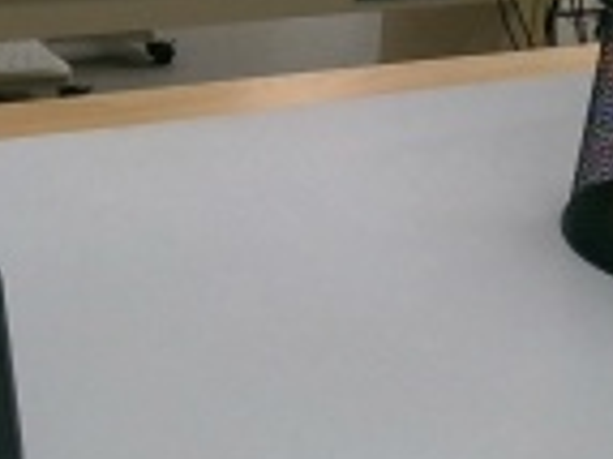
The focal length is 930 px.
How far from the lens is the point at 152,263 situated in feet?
1.10

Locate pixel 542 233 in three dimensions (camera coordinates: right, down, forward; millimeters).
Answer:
(94, 2, 365)

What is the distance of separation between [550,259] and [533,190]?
58 millimetres

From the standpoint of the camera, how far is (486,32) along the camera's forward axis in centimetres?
174.1

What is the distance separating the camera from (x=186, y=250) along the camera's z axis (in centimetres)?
34.4

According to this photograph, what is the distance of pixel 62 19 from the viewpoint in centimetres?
145.3

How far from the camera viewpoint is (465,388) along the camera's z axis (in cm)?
27.9

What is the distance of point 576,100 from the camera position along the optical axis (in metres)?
0.50

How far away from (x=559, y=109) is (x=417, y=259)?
18.1 cm

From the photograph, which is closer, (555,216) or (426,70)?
(555,216)

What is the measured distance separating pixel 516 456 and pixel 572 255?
120 mm

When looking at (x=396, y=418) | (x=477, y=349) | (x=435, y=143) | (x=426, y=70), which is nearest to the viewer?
(x=396, y=418)

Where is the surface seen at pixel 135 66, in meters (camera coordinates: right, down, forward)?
(-0.387, -0.371, 2.145)

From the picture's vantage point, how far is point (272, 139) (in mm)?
435

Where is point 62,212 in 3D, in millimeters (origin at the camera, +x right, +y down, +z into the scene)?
(-94, -7, 366)

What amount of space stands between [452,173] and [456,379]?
0.484 feet

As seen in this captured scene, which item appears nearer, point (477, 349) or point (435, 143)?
point (477, 349)

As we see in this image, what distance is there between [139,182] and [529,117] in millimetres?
205

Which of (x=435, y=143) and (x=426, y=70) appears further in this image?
(x=426, y=70)

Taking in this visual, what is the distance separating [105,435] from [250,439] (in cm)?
4.0

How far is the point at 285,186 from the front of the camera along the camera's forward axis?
1.293 ft

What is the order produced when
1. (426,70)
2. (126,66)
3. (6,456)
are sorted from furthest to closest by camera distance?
(126,66), (426,70), (6,456)

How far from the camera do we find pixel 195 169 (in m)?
0.40
